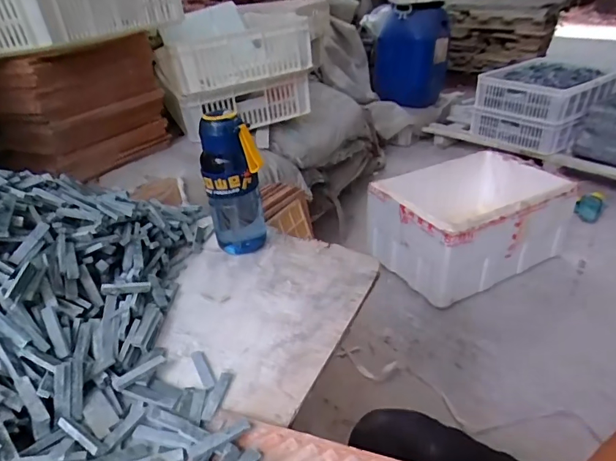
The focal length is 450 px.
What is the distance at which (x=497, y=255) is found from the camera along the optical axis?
126.5 cm

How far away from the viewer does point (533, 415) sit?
95.0cm

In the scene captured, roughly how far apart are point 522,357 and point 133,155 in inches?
43.56

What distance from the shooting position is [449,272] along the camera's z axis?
1201mm

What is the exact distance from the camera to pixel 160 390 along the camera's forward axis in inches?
19.67

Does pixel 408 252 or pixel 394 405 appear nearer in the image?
pixel 394 405

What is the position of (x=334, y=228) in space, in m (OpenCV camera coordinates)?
(0.096, -0.008, 1.655)

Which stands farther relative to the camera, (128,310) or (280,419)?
(128,310)

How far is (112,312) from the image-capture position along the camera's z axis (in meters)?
0.552

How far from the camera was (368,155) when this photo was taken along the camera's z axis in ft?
6.463

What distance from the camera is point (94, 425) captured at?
452 millimetres

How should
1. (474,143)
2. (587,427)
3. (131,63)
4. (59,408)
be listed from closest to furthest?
(59,408) → (587,427) → (131,63) → (474,143)

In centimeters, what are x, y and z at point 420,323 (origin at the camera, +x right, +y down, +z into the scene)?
(30.7, 25.2, 122.1)

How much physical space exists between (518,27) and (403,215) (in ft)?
5.850

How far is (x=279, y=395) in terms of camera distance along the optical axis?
497 millimetres

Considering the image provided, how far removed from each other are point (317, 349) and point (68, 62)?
775 millimetres

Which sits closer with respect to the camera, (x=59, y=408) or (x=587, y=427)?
(x=59, y=408)

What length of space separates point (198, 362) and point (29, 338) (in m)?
0.182

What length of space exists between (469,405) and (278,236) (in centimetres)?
58.3

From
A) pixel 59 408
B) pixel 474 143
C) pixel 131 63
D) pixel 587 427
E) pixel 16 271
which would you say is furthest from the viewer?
pixel 474 143

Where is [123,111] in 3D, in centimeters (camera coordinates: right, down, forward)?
(-43.9, -28.4, 106.9)

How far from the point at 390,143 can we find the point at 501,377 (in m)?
1.565

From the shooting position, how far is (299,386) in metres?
0.506
